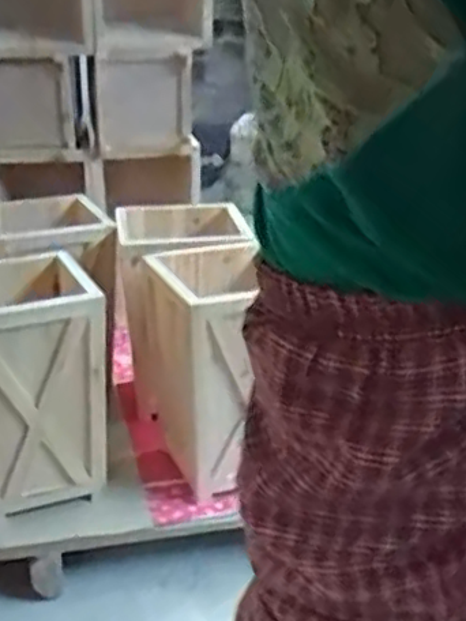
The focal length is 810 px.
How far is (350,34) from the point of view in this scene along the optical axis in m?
0.218

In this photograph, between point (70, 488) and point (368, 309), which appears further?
point (70, 488)

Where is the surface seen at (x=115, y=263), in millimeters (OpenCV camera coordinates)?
(-226, -88, 1552)

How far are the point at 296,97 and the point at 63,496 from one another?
3.858 ft

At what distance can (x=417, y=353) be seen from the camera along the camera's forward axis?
260 millimetres

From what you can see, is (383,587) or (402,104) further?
(383,587)

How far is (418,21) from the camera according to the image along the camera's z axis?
0.692ft

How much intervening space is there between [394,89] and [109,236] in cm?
134.4

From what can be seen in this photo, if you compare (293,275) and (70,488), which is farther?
(70,488)

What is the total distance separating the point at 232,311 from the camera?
122.5 centimetres

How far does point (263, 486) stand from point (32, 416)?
99.0 centimetres

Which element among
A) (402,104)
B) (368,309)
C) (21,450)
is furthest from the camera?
(21,450)

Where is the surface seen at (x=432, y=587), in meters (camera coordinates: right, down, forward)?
(0.072, 0.099, 0.284)

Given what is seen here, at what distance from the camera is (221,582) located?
4.248 feet

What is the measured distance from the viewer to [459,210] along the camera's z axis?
232 millimetres

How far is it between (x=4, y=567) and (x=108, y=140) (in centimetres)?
93.9

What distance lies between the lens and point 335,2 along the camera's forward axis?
0.704 ft

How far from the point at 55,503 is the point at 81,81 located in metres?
0.997

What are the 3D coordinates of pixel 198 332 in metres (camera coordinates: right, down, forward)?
(-0.051, 0.034, 1.184)

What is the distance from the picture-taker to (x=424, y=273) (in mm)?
239

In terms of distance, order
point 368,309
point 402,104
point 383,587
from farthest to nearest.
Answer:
1. point 383,587
2. point 368,309
3. point 402,104

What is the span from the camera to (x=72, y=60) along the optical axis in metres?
1.795

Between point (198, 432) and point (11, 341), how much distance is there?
33.6cm
